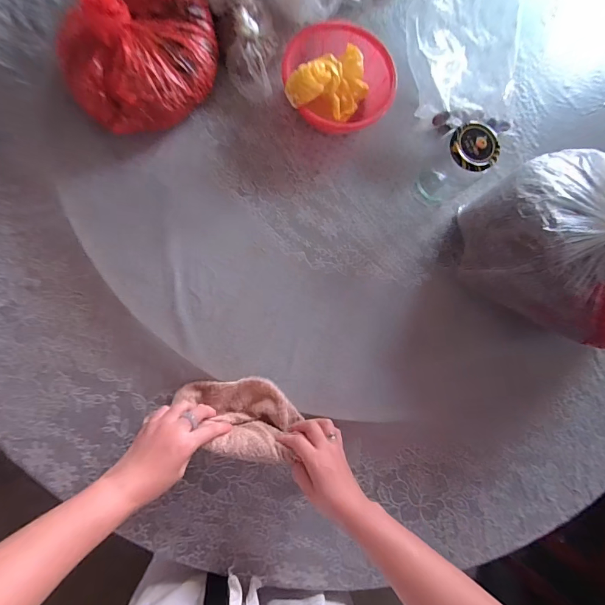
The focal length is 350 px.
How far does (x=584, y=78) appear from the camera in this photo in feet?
2.212

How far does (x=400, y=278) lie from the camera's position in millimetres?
573

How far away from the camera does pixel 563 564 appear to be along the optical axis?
3.560ft

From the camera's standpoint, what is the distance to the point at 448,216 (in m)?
0.592

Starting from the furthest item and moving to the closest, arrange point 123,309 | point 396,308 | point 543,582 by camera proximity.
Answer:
1. point 543,582
2. point 396,308
3. point 123,309

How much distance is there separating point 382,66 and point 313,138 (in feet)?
0.501

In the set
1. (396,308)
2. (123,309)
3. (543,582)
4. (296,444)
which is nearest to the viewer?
(296,444)

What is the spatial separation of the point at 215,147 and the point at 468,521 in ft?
2.434

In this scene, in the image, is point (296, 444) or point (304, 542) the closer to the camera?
point (296, 444)

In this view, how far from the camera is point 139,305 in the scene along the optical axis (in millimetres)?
523

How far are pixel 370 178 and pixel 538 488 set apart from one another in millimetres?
611

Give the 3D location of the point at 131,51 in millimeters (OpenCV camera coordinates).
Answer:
(-231, -339, 470)

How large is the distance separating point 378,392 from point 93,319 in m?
0.459

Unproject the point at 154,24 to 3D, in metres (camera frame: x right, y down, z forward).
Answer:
(-0.208, -0.392, 0.491)

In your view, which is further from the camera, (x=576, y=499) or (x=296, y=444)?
(x=576, y=499)

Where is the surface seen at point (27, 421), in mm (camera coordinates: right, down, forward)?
(-404, 174, 511)

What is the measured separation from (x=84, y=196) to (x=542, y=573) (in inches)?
64.19

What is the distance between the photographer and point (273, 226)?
21.88 inches

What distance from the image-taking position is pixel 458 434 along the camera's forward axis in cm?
59.2

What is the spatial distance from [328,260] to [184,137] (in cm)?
30.4

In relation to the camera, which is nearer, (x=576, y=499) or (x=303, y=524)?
(x=303, y=524)

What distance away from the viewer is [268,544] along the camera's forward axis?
20.90 inches

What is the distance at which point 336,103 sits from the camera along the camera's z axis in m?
0.542
